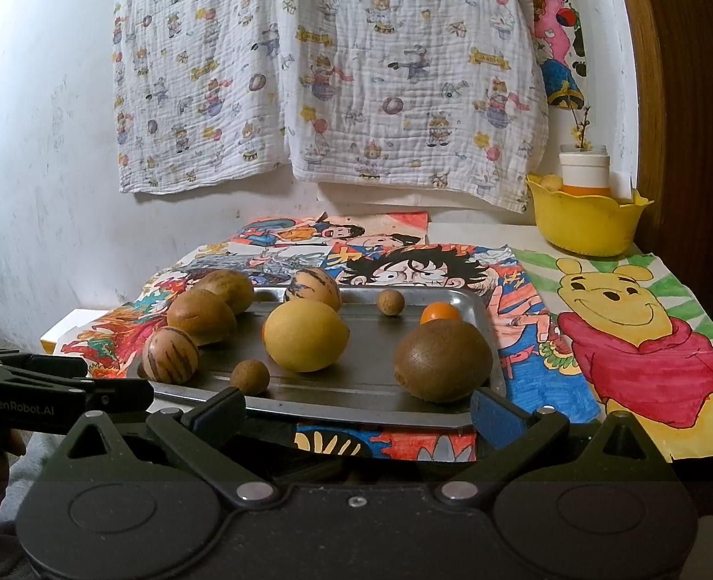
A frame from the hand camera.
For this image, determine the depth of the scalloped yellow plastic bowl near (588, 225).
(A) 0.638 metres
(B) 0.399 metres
(B) 0.399 metres
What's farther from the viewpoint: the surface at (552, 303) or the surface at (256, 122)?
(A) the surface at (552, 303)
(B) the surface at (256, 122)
(B) the surface at (256, 122)
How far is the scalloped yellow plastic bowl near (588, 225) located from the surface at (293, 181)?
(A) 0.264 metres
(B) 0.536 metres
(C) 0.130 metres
(B) 0.536 metres
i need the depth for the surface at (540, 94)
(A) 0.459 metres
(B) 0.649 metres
(A) 0.459 metres
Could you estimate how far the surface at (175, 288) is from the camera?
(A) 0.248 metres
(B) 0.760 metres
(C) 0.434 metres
(C) 0.434 metres
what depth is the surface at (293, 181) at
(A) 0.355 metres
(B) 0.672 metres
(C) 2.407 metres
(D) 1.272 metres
(B) 0.672 metres
